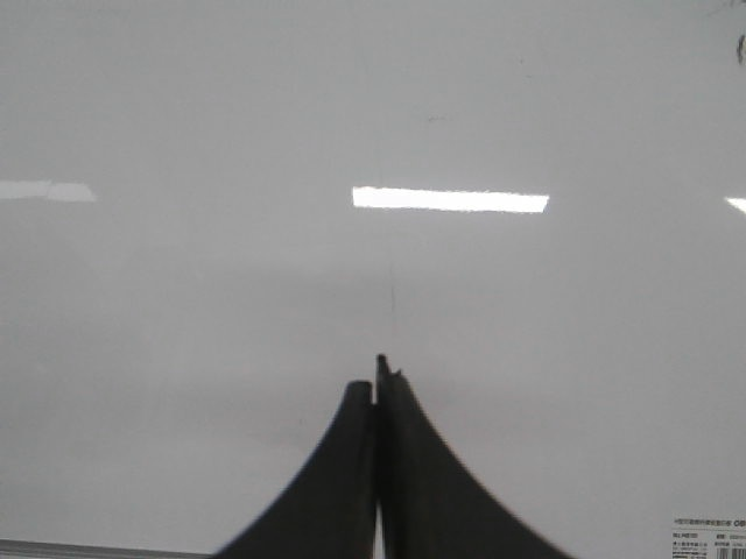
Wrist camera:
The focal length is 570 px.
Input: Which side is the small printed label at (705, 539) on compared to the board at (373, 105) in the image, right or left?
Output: right
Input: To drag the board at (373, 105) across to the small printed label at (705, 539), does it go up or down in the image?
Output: down
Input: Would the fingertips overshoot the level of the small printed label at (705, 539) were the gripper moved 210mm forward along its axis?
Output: yes
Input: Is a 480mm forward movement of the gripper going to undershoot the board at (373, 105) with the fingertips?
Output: no
